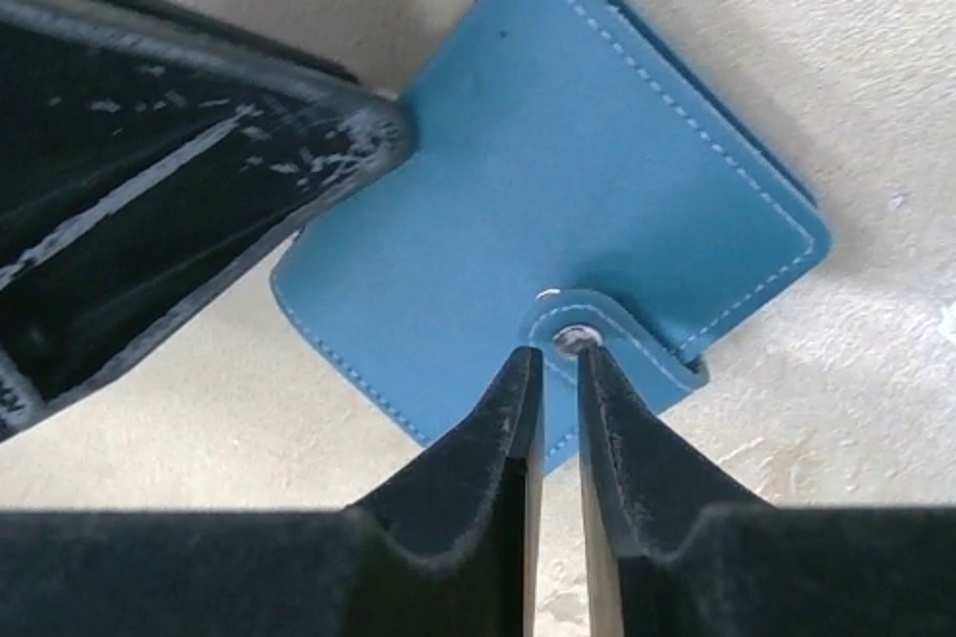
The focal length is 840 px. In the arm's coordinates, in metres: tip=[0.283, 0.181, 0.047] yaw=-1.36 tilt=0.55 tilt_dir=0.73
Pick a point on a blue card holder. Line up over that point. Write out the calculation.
Blue card holder: pixel (590, 205)
Spot straight below the gripper: (584, 322)
Offset right in the picture ≈ -0.001 m
Offset up in the picture ≈ 0.022 m
Picture right, in the arm's axes = (cos(yaw), sin(yaw)) = (cos(-1.36), sin(-1.36)) = (0.209, -0.978)
Picture up, in the arm's axes = (-sin(yaw), cos(yaw)) = (0.978, 0.209)
Move = offset right × picture right + offset up × picture up = -0.001 × (0.209, -0.978) + 0.022 × (0.978, 0.209) = (0.021, 0.006) m
Target = tip + move = (0.283, 0.181) + (0.021, 0.006) = (0.304, 0.187) m
Length of the move = √(0.021² + 0.006²) = 0.022 m
Already lined up (within 0.02 m)? 0.022 ≥ 0.02, so no
